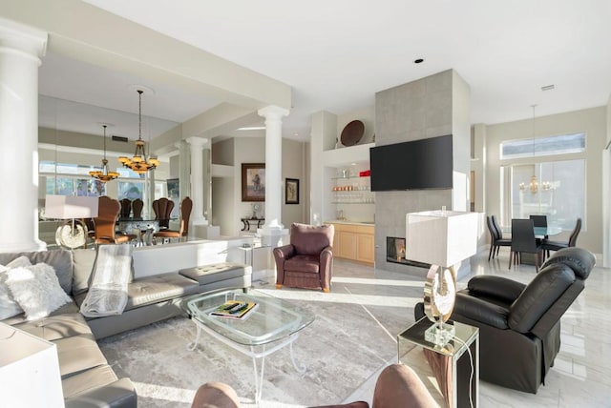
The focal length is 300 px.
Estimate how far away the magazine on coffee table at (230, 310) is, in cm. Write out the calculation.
Edges: (209, 314), (257, 303)
Physical span ≈ 40.6 cm
Span in pixels = √((257 − 209)² + (314 − 303)²) = 49 px
Depth = focal length × physical span ÷ span in pixels = 300 × 40.6 ÷ 49 = 248.6 cm
